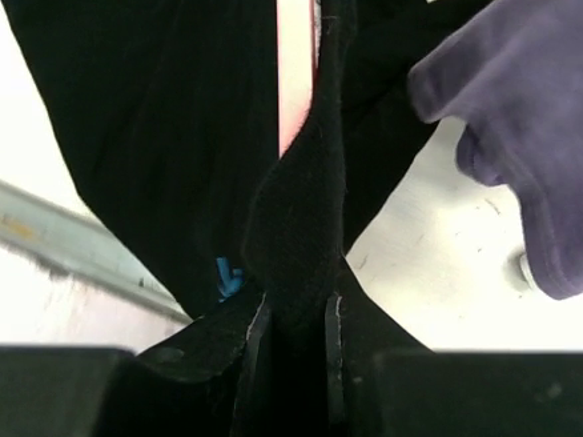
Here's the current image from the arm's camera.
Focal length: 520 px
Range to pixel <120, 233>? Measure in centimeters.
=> I'd say 40.6 cm.
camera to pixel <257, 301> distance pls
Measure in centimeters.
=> I'd say 10.3 cm.
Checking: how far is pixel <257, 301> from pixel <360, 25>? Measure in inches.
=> Somewhere around 13.5 in.
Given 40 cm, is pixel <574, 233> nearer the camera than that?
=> Yes
